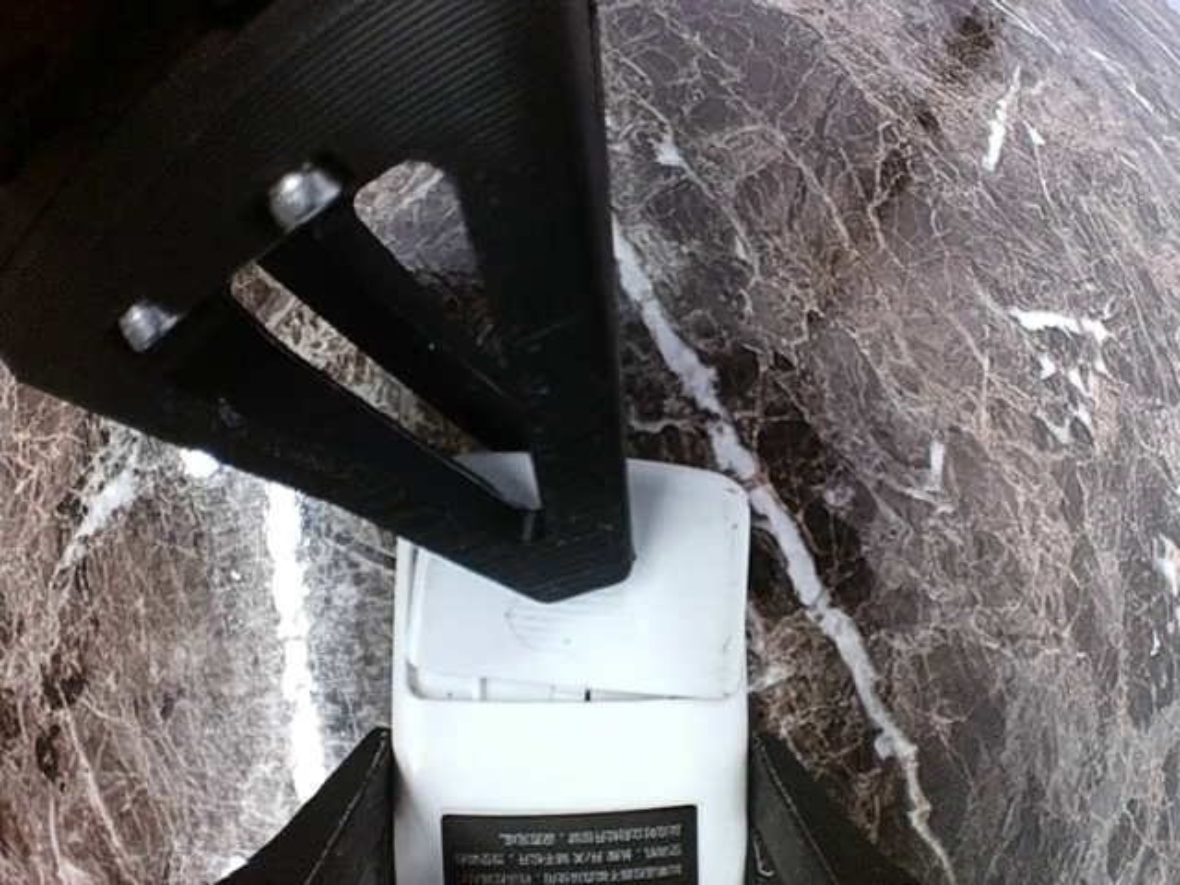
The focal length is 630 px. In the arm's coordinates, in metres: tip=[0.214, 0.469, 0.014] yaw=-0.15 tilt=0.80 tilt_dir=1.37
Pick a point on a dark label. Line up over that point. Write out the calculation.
Dark label: at (620, 847)
Going straight down, the gripper lands at: (575, 764)
Error right in the image ≈ 0.006 m
Error up in the image ≈ -0.010 m
Image right, in the arm's axes = (cos(yaw), sin(yaw)) = (cos(-0.15), sin(-0.15)) = (0.989, -0.149)
Image up, in the arm's axes = (-sin(yaw), cos(yaw)) = (0.149, 0.989)
Move = error right × image right + error up × image up = 0.006 × (0.989, -0.149) + (-0.010) × (0.149, 0.989) = (0.004, -0.011) m
Target = tip + move = (0.214, 0.469) + (0.004, -0.011) = (0.218, 0.458) m
Distance to move = √(0.004² + (-0.011)²) = 0.012 m
Lined up already (within 0.02 m)? 0.012 < 0.02, so yes
